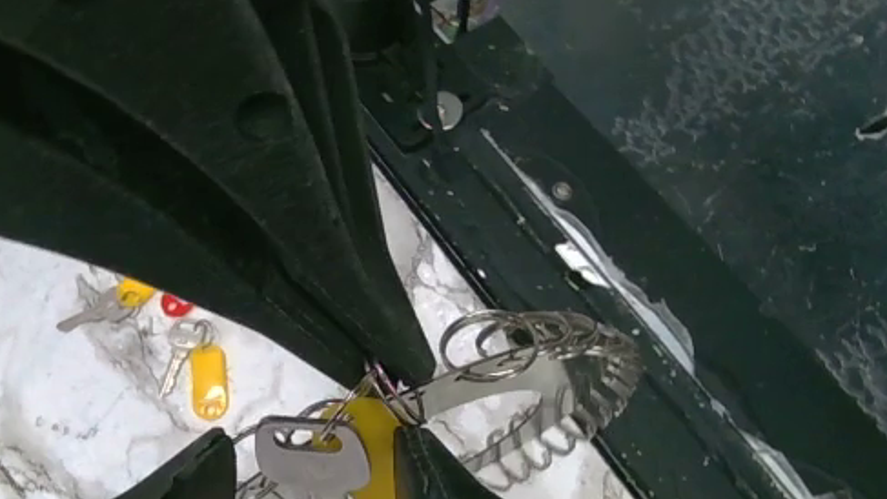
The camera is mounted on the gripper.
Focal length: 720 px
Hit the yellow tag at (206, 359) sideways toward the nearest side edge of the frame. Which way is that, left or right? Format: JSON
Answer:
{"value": "left"}
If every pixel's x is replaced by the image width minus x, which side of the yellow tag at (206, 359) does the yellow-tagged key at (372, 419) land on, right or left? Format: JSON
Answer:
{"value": "left"}
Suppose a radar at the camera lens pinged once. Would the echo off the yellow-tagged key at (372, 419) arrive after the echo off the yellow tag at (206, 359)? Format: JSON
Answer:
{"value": "no"}
